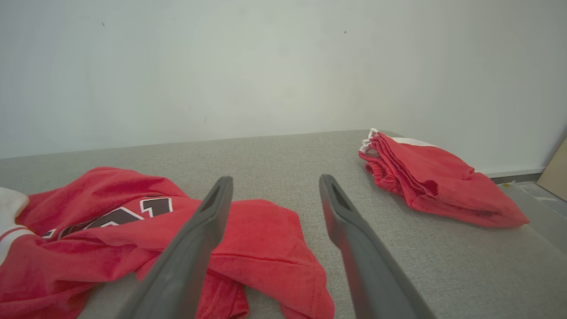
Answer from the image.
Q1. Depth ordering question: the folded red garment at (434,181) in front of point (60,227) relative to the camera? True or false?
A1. False

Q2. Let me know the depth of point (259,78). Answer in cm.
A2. Maybe 57 centimeters.

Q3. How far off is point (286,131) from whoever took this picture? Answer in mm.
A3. About 654 millimeters from the camera.

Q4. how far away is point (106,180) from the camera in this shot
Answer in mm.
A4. Roughly 222 millimeters from the viewpoint.

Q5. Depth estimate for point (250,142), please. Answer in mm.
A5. It's 452 millimeters away.

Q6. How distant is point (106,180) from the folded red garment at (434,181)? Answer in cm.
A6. The distance is about 35 centimeters.

